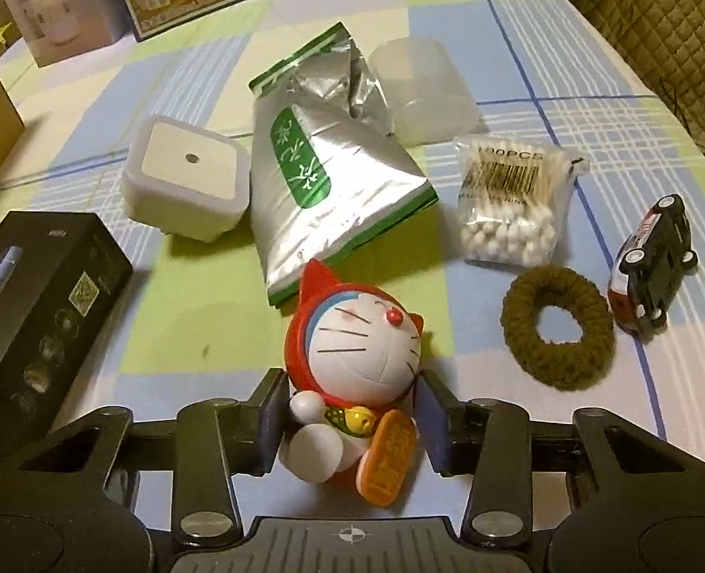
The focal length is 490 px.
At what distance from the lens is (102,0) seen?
451 millimetres

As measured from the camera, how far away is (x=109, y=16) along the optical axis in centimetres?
47.0

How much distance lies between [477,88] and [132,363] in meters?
0.264

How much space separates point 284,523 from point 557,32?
0.404 meters

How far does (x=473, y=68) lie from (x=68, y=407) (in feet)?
1.069

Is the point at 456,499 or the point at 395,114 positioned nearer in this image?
the point at 456,499

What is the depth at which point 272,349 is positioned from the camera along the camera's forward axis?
207 millimetres

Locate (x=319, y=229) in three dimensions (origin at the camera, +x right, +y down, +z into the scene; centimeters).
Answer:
(-1.4, -2.4, 20.8)

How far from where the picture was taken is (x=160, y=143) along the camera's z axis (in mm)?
233

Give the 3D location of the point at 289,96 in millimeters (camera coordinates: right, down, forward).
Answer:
(-33, -100, 248)

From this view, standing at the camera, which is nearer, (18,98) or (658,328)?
(658,328)

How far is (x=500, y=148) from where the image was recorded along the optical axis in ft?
0.762

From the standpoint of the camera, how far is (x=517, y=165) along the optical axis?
0.717ft

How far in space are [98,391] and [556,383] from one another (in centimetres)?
19.7

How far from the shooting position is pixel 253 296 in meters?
0.226

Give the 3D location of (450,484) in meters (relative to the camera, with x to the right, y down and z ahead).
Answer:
(0.034, 0.068, 0.160)

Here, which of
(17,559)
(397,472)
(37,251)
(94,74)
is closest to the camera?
(17,559)

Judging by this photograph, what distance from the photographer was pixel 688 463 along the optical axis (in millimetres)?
64

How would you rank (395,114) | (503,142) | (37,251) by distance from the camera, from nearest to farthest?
(37,251) → (503,142) → (395,114)

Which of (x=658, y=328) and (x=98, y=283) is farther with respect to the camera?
(x=98, y=283)

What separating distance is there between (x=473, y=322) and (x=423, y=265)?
0.037 metres

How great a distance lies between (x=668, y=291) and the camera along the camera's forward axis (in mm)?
179

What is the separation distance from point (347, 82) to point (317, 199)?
0.108m
